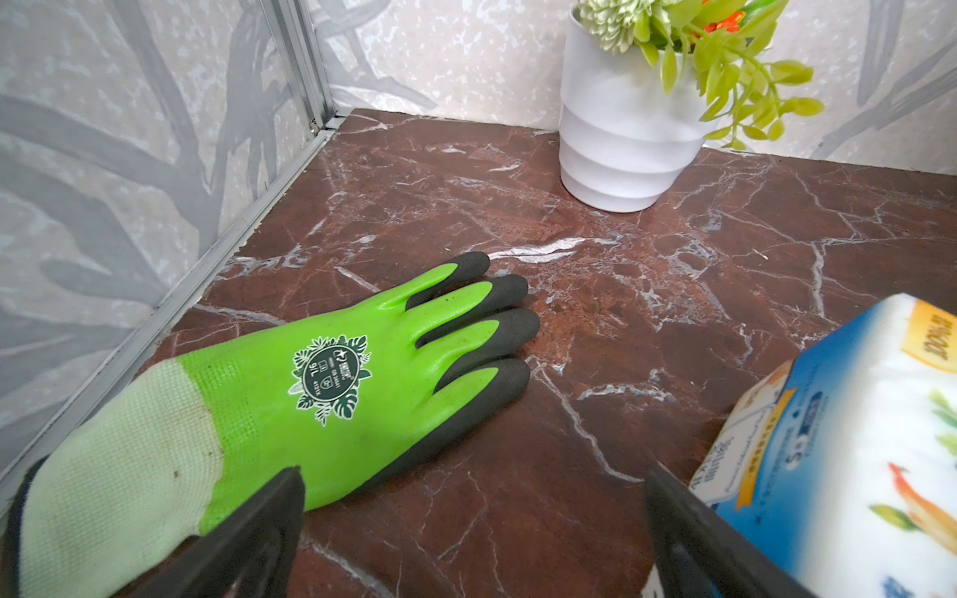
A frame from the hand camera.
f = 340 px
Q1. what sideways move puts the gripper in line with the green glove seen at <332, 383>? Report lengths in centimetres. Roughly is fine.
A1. Looks like 7 cm left.

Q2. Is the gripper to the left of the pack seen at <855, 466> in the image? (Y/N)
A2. Y

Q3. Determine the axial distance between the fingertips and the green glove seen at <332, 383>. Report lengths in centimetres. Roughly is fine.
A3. Approx. 7 cm.

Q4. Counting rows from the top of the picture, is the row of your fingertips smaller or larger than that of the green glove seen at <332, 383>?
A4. The row number is larger for the fingertips.

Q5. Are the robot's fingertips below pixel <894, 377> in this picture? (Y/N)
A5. Y.

